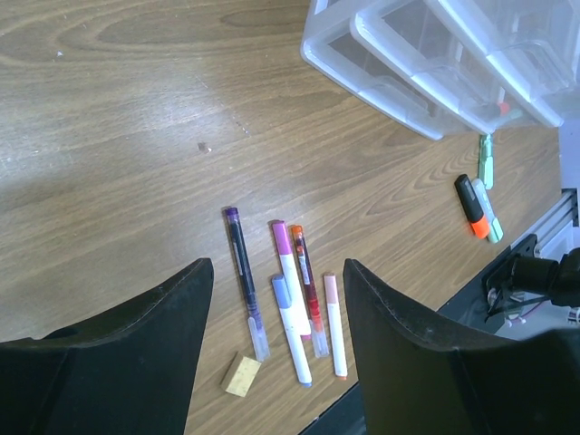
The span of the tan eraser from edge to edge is 2.5 cm.
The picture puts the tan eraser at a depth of 30.7 cm.
